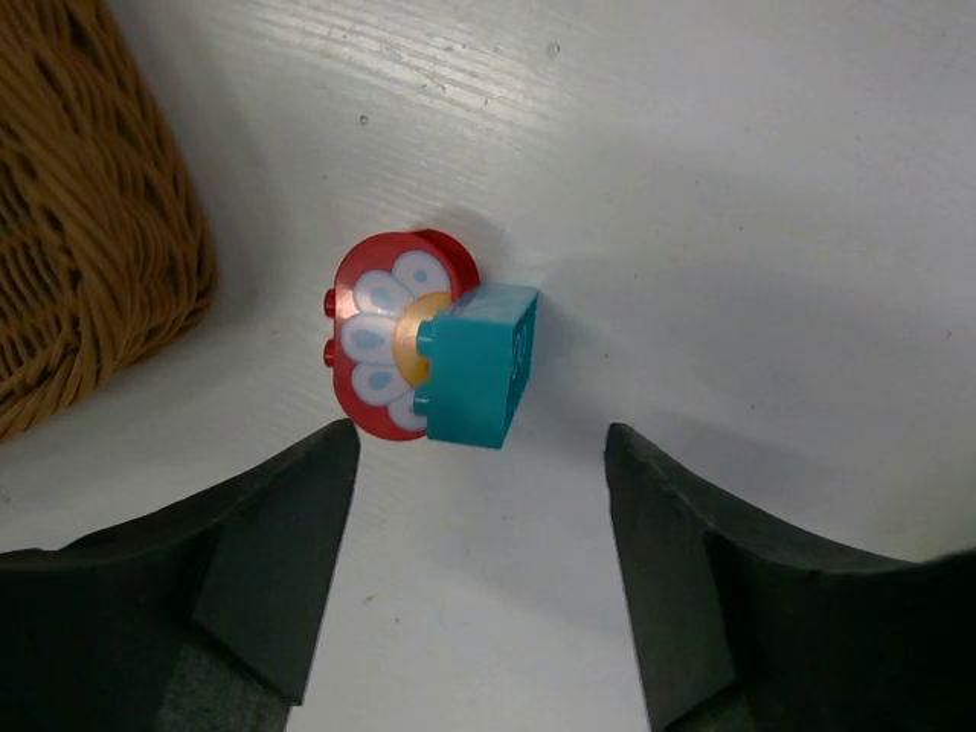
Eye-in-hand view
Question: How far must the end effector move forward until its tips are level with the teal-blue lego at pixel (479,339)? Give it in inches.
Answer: Close to 0.5 inches.

